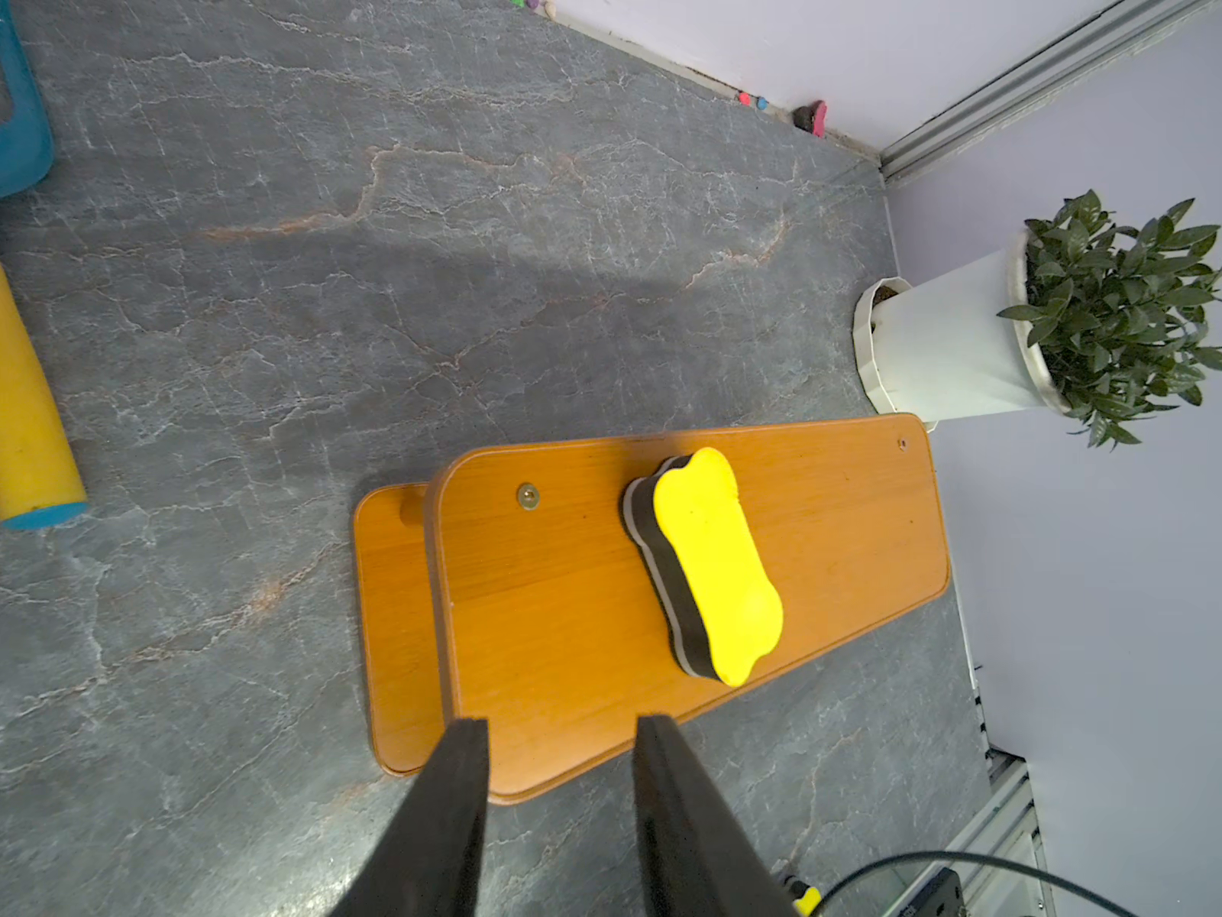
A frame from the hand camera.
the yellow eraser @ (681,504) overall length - 0.074 m
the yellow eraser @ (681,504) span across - 0.038 m
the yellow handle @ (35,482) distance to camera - 0.190 m
